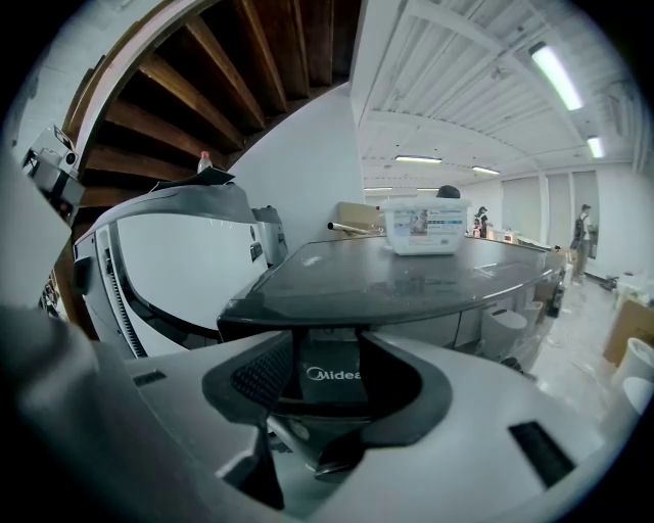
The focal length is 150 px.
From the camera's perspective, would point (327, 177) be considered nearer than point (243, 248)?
No

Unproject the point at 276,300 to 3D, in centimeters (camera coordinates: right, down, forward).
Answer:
(-4.9, 4.1, 14.2)

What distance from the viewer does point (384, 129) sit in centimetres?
218.0

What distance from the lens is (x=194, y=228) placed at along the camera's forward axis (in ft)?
0.87

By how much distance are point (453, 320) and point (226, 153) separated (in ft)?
6.25

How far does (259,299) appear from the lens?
5.71 inches

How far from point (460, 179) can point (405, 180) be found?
192.2cm

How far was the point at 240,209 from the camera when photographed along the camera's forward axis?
0.43 meters

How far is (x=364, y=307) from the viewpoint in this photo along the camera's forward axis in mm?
116

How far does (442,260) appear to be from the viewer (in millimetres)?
205

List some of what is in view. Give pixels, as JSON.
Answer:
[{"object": "dark wooden ceiling beams", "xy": [236, 73]}]

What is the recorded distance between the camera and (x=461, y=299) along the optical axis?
0.328ft

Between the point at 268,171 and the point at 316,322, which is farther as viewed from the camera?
the point at 268,171

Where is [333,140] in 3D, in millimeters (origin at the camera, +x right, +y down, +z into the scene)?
(64, -1191, 1327)

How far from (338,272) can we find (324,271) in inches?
0.80

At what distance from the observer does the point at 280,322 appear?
0.363ft

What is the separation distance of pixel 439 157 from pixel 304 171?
3.82 m

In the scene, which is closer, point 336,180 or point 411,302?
point 411,302
